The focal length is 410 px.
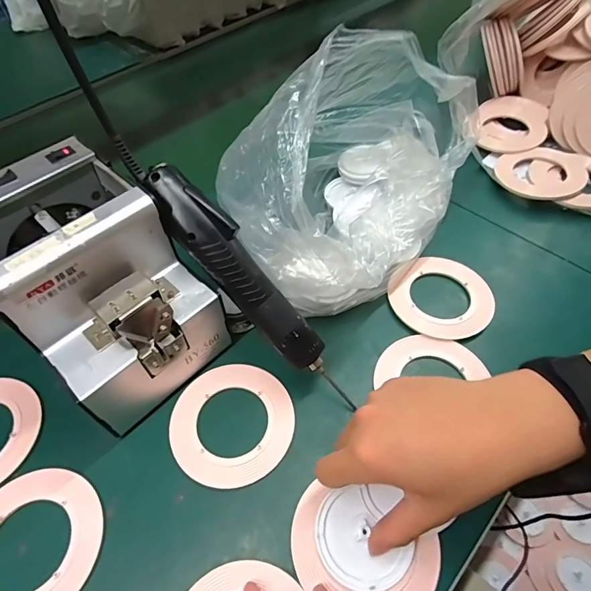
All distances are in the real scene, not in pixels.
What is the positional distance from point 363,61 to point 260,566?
0.419m

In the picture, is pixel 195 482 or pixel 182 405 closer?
pixel 195 482

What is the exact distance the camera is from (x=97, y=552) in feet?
0.954

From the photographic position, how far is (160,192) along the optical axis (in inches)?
12.64

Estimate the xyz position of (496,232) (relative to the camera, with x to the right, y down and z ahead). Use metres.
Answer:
(0.230, -0.072, 0.467)

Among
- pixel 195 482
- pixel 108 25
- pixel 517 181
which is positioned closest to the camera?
pixel 195 482

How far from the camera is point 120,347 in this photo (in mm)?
298

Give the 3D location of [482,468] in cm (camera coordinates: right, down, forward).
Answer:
(10.5, 9.7, 23.0)

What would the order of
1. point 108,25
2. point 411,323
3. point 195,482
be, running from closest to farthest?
1. point 195,482
2. point 411,323
3. point 108,25

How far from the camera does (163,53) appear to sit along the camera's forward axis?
796 millimetres

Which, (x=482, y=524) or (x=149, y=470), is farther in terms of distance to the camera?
(x=149, y=470)

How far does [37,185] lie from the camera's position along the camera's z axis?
0.314 m

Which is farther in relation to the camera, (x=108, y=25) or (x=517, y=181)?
(x=108, y=25)

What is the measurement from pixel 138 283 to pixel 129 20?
71.3 cm

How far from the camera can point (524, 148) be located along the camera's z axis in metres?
0.542

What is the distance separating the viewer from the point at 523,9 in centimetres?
56.8

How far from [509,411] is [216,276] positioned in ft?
0.741

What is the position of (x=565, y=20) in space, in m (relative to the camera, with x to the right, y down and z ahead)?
(0.368, -0.374, 0.553)

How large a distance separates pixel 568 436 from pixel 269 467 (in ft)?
0.673

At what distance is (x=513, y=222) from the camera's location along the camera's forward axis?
473 millimetres

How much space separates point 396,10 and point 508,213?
1064 mm

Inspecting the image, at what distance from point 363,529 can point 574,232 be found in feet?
1.315

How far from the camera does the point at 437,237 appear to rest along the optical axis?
45.8cm
